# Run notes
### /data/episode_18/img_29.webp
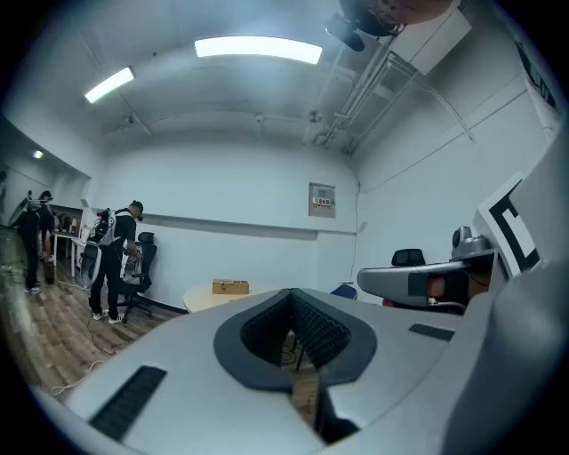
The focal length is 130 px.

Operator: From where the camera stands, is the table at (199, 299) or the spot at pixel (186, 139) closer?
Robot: table at (199, 299)
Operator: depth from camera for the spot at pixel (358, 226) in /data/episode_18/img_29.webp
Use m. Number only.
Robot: 2.03
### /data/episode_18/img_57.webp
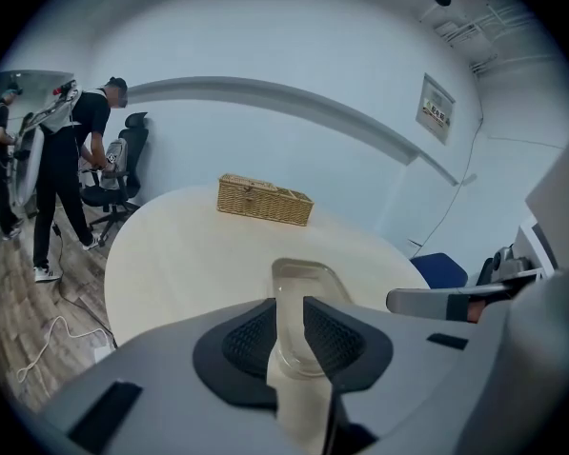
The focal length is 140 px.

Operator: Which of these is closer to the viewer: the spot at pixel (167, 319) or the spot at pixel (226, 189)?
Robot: spot at pixel (167, 319)
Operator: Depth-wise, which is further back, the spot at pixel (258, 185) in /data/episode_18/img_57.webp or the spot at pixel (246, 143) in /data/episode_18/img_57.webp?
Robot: spot at pixel (246, 143) in /data/episode_18/img_57.webp
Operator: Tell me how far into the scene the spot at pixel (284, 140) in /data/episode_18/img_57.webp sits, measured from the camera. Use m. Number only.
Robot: 1.02
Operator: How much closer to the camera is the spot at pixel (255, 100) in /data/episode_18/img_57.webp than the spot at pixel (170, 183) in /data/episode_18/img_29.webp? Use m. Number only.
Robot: 0.73
